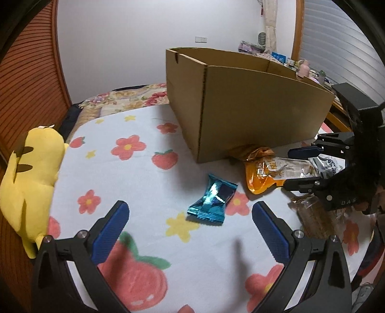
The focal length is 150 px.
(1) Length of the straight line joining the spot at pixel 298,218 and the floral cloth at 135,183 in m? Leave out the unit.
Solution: 0.205
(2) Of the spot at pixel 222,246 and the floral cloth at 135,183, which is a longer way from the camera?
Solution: floral cloth at 135,183
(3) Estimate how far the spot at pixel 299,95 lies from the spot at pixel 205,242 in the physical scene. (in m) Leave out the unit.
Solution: 0.209
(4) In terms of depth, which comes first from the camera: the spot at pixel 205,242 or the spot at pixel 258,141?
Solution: spot at pixel 205,242
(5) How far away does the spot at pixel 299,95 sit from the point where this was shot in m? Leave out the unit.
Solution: 0.142
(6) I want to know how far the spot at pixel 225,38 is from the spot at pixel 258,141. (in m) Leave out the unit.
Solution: 2.186
